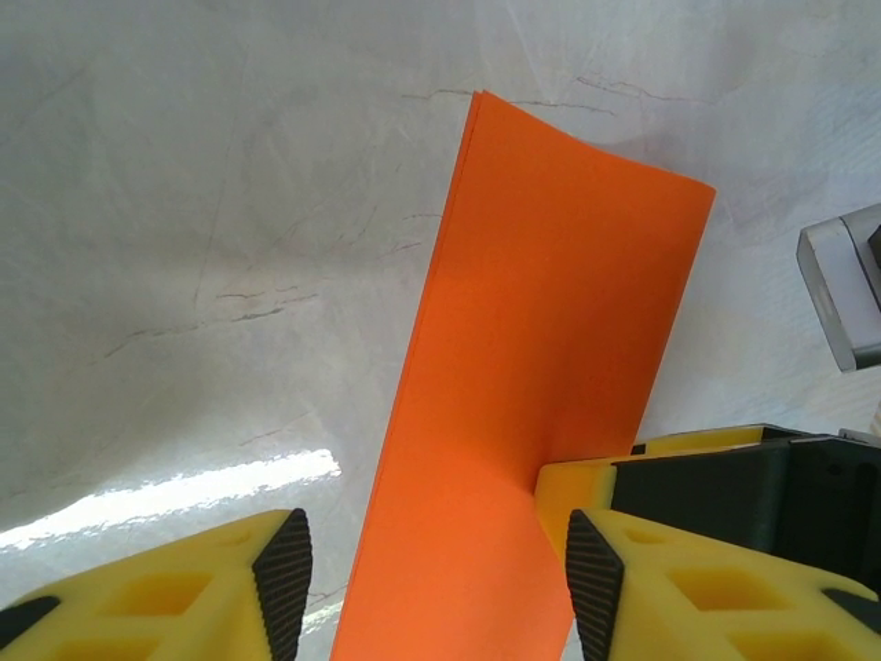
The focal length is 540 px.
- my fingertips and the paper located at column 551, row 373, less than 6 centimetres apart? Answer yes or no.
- No
